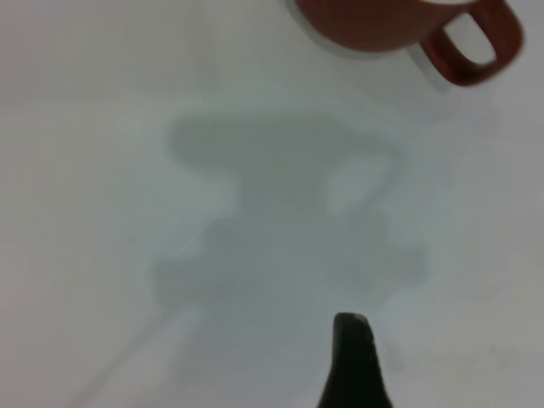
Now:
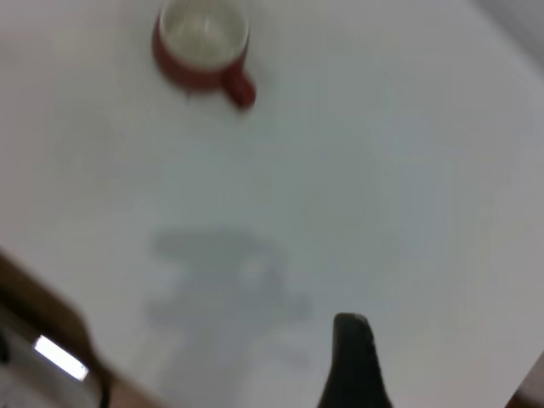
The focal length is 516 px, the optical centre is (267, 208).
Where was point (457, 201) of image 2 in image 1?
[523, 97]
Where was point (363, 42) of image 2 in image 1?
out of view
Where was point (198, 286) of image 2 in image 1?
out of view
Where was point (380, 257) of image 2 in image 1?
[352, 189]
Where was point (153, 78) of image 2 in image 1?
out of view
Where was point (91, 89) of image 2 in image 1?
out of view
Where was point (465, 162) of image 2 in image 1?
out of view
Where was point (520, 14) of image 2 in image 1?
out of view
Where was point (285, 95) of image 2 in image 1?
out of view
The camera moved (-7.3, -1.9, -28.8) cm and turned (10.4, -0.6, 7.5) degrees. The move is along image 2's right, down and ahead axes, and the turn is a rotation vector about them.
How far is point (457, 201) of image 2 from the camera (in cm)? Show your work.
Match in image 1: (523, 97)
Lens distortion: small
Corrected for the turn = (523, 97) rotated by (-10.4, 0.6, -7.5) degrees = (512, 160)
Shift in x = 512 - 457 = 55 px
Pixels from centre = 512 - 267 = 245 px
Depth = (focal length * move right - pixels from centre * move ahead) / shift = (516 * (-7.3) - 245 * (-28.8)) / 55 = (-3766.8 - (-7056)) / 55 = 3289.2 / 55 = 59.8 cm
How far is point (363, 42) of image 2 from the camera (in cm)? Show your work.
Match in image 1: out of view, so can't triangulate
Estimated depth ~ 58.4 cm
